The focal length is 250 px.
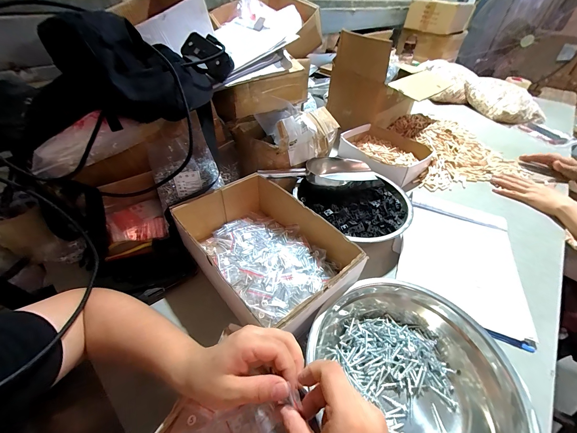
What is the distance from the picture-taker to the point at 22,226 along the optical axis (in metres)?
0.401

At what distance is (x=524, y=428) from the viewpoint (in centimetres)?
26.6

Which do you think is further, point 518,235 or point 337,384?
point 518,235

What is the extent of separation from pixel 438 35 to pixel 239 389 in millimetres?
1684

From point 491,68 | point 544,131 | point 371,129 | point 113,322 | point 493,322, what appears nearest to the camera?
point 113,322

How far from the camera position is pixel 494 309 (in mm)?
430

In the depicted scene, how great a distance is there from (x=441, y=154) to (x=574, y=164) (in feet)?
1.204

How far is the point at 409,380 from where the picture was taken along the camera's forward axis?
1.133 feet

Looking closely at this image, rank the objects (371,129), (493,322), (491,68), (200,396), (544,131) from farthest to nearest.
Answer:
(491,68), (544,131), (371,129), (493,322), (200,396)

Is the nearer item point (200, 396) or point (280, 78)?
point (200, 396)

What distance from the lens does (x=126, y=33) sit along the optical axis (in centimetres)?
33.8

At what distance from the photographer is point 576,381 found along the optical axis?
42.39 inches

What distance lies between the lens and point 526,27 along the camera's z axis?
1.499m

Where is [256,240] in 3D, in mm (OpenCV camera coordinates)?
(-61, 47, 485)

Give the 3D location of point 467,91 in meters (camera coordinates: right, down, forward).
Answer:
(0.826, -0.577, 1.149)

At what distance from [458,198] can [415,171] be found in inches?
5.15

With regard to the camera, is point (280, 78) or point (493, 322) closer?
point (493, 322)

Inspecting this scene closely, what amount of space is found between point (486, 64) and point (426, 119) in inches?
63.24

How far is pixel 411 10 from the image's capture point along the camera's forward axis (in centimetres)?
127.5

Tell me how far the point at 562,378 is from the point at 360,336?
1.446 metres

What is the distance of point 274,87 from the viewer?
2.143ft

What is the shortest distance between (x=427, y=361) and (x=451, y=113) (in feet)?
3.818

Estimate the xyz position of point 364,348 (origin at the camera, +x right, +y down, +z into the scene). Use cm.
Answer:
(11.3, 19.4, 36.7)
